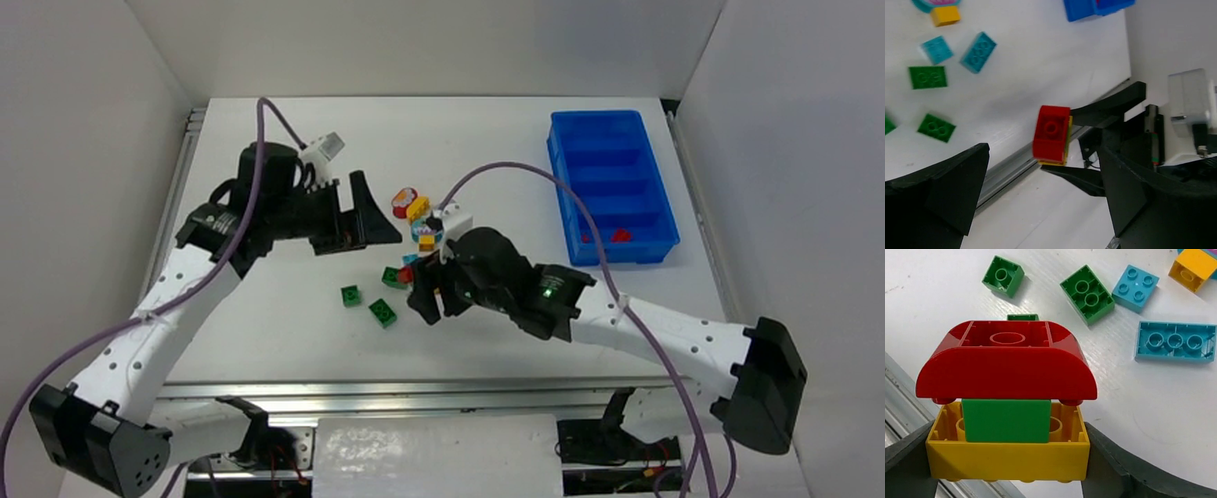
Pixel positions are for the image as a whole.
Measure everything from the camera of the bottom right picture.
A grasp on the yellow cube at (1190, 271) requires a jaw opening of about 32 mm.
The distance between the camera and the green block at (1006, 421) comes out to 110 mm.
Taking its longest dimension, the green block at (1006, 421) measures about 31 mm.
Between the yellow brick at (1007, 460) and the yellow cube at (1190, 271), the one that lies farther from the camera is the yellow cube.
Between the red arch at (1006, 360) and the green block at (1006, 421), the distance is 24 mm.
